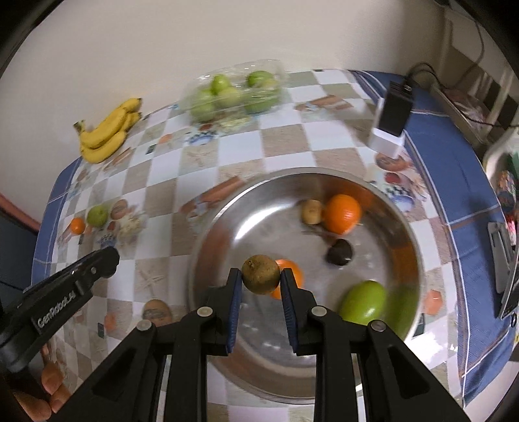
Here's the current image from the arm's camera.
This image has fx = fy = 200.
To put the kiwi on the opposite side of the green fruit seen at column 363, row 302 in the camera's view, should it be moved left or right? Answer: right
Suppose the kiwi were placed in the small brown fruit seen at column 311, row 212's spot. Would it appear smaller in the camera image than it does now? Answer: yes
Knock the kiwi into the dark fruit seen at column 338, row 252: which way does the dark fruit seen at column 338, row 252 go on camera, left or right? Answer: right
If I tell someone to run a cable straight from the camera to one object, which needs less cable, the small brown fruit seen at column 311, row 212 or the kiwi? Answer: the kiwi
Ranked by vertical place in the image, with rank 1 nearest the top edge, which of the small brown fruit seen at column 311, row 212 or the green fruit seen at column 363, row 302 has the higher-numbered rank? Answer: the green fruit
